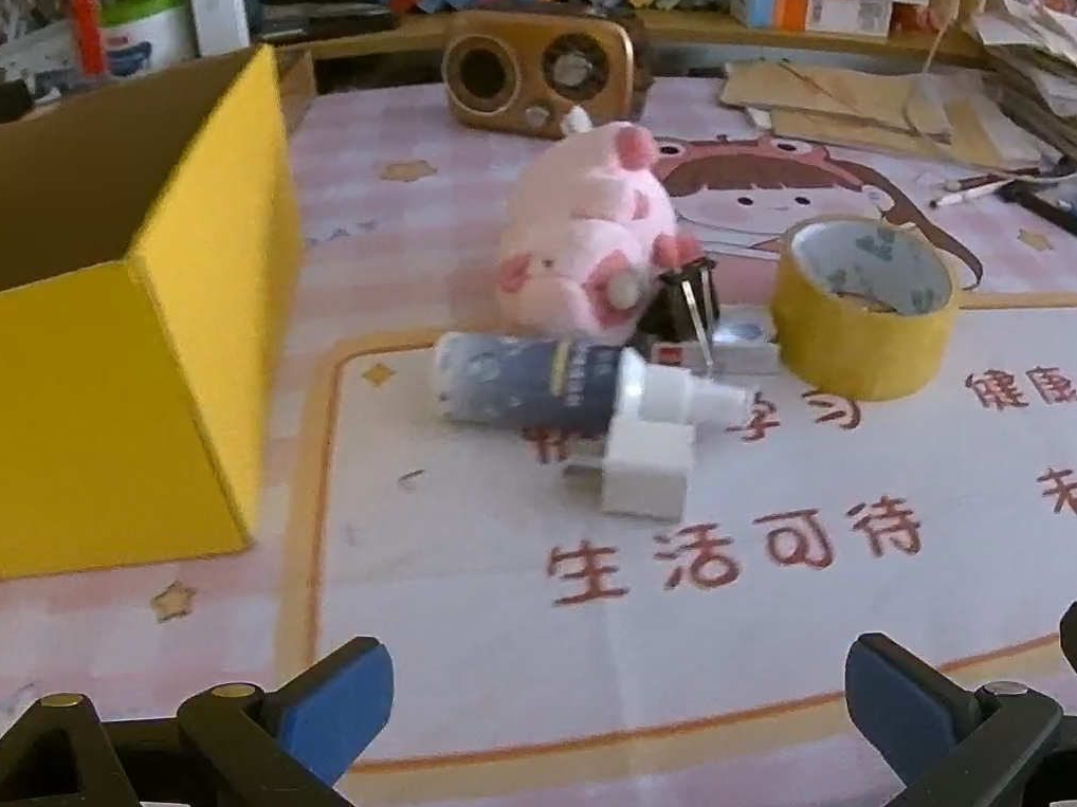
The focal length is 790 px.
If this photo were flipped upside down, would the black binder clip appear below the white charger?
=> Yes
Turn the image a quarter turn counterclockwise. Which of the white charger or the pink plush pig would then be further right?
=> The white charger
